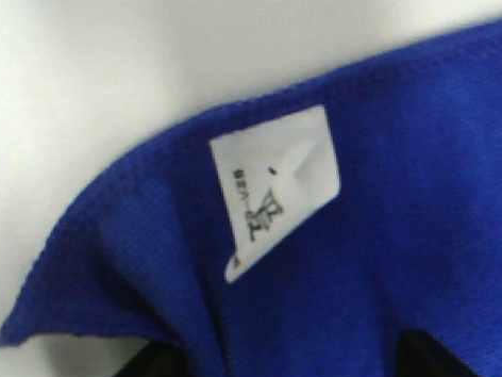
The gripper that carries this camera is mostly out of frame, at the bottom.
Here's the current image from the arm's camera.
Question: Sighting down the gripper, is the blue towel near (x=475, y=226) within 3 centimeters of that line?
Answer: No.

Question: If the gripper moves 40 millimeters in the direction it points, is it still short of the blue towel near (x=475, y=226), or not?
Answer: No.

